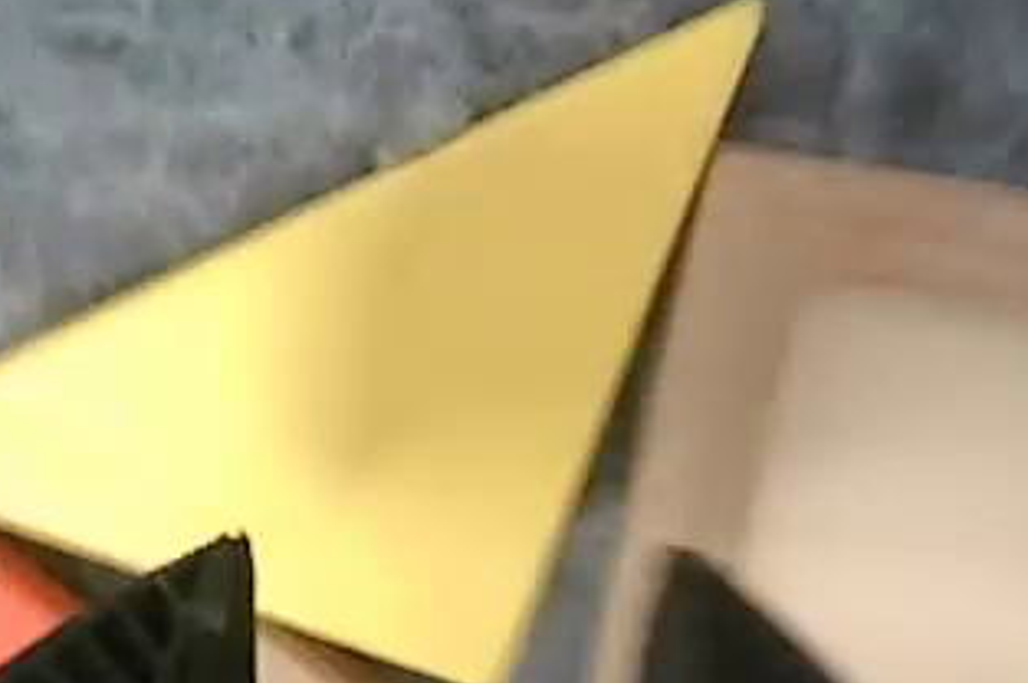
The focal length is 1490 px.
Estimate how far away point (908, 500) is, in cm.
14.3
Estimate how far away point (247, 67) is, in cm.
14.2
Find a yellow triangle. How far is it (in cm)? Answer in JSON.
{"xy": [372, 382], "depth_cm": 14.1}
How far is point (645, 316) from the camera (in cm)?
14.3
